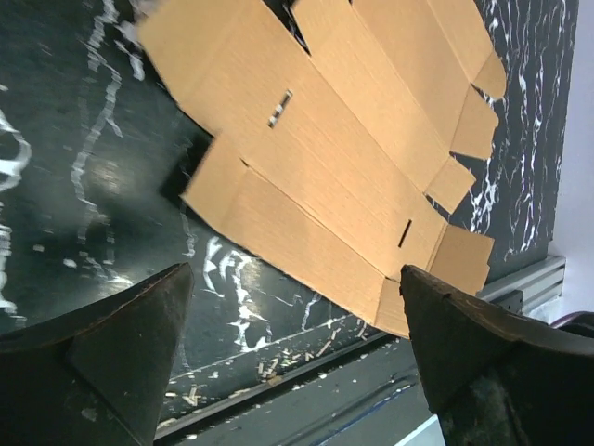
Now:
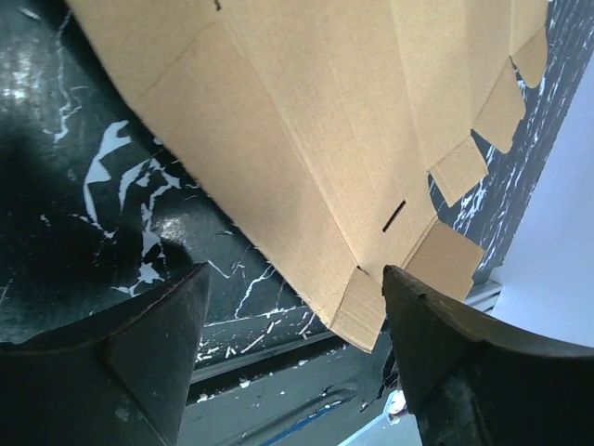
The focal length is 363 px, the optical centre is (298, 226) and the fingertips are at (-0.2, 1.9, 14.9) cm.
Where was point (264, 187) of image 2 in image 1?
[297, 246]
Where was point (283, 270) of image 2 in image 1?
[324, 293]
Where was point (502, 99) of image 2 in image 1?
[472, 119]
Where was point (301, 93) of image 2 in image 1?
[305, 185]
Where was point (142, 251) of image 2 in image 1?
[238, 300]
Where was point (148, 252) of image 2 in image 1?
[243, 300]
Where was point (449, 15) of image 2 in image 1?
[395, 94]
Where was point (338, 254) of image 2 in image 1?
[365, 272]
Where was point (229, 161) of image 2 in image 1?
[273, 239]
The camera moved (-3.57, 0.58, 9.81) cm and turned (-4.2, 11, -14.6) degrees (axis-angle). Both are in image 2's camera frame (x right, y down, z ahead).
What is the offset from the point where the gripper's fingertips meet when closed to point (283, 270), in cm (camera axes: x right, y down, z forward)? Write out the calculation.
Match in image 1: (324, 293)
Lens distortion: small
Corrected for the turn = (324, 293) rotated by (4.2, -11, 14.6) degrees = (240, 262)
Disparity in x = 240 - 283 = -43 px
Pixels from centre = 240 - 298 = -58 px
Depth = (focal length * move right - pixels from centre * move ahead) / disparity = (363 * (-3.57) - (-58) * 9.81) / (-43) = (-1295.91 - (-568.98)) / (-43) = -726.93 / (-43) = 16.9 cm
Right of the camera = (x - centre x) * depth / focal length = (283 - 298) * 16.9 / 363 = -0.7 cm
Down from the camera = (y - centre y) * depth / focal length = (270 - 226) * 16.9 / 363 = 2.0 cm
Offset = (right, down, depth) - fingertips = (-0.7, 2.0, 16.9) - (-0.2, 1.9, 14.9) = (-0.5, 0.1, 2.0) cm
Between the fingers? maybe
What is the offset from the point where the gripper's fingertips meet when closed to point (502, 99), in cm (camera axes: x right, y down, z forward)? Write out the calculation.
Match in image 1: (472, 119)
Lens distortion: small
Corrected for the turn = (472, 119) rotated by (4.2, -11, 14.6) degrees = (418, 136)
Disparity in x = 418 - 502 = -84 px
Pixels from centre = 418 - 298 = 120 px
Depth = (focal length * move right - pixels from centre * move ahead) / disparity = (363 * (-3.57) - 120 * 9.81) / (-84) = (-1295.91 - 1177.2) / (-84) = -2473.11 / (-84) = 29.4 cm
Right of the camera ≈ 16.7 cm
Down from the camera ≈ -10.4 cm
Offset = (right, down, depth) - fingertips = (16.7, -10.4, 29.4) - (-0.2, 1.9, 14.9) = (16.9, -12.3, 14.5) cm
Between the fingers? no
